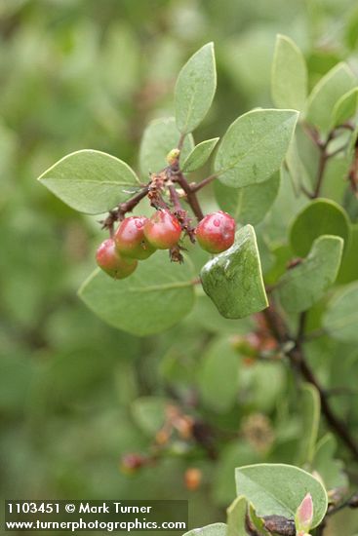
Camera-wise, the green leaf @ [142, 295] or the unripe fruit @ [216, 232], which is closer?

The unripe fruit

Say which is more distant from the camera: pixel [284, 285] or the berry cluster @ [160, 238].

Pixel [284, 285]

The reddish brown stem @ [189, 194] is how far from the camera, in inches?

Approx. 9.8 in

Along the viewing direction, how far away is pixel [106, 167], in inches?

Approx. 9.7 in

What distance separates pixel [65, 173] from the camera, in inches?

Approx. 9.7 in

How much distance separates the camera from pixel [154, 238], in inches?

Approx. 9.1 in

